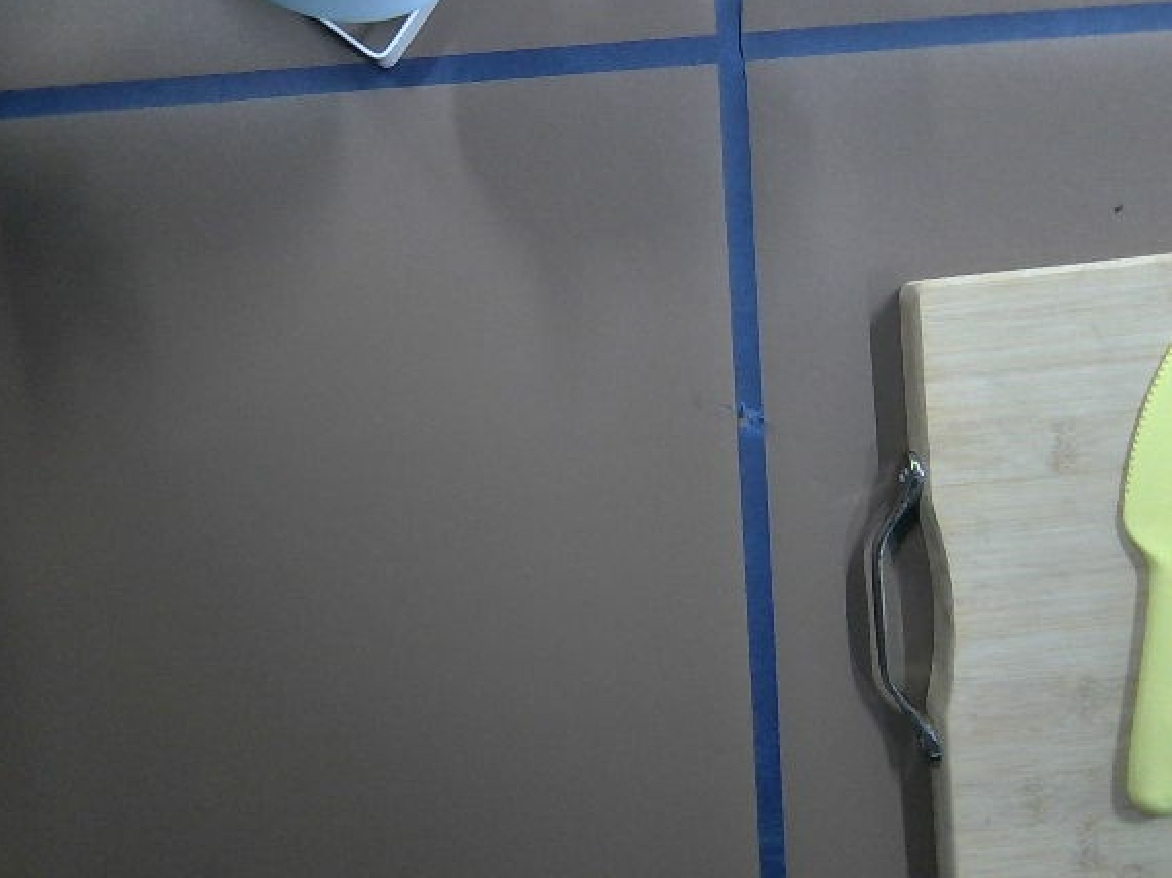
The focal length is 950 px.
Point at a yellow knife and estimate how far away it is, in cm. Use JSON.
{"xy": [1166, 593], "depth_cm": 33.9}
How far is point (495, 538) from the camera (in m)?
0.356
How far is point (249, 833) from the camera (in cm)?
36.5
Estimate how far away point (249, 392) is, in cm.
35.1
